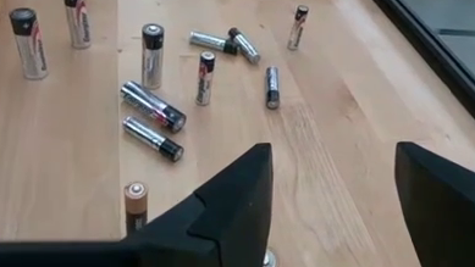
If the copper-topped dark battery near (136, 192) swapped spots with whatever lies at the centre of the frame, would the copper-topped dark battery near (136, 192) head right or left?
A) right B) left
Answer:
A
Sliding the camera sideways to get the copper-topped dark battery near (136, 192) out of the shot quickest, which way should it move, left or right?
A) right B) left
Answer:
A
